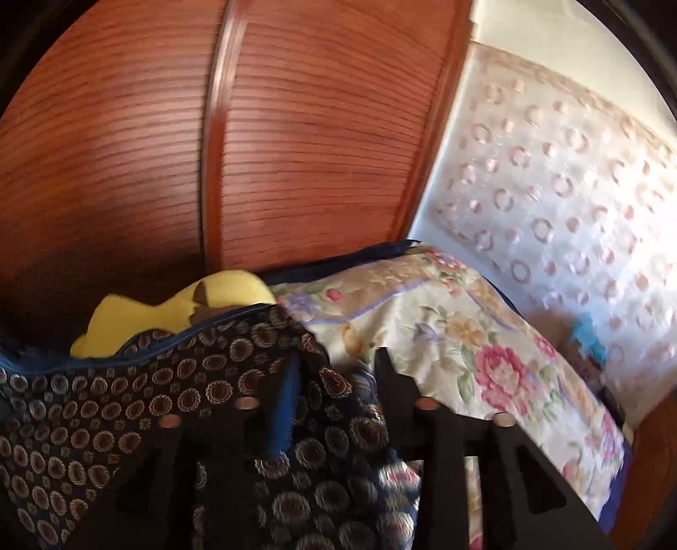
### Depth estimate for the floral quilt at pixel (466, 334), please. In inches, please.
27.8

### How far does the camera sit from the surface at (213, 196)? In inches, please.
21.7

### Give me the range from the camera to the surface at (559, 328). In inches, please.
43.7

